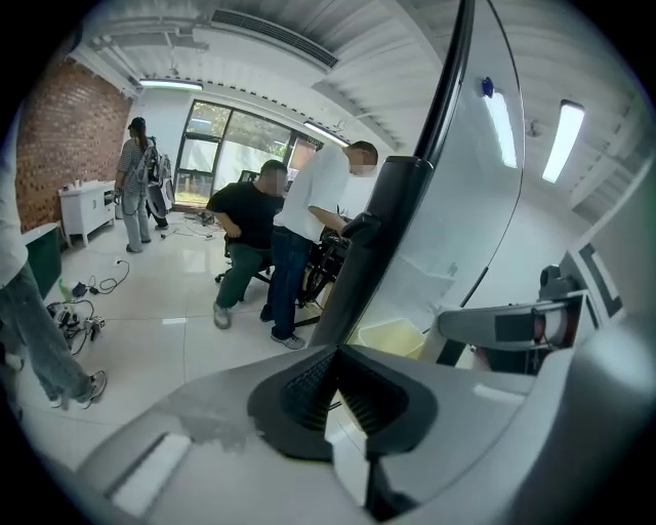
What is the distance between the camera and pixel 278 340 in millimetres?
1235

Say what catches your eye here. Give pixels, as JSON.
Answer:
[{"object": "box", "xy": [395, 335]}]

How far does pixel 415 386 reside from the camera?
0.046 meters
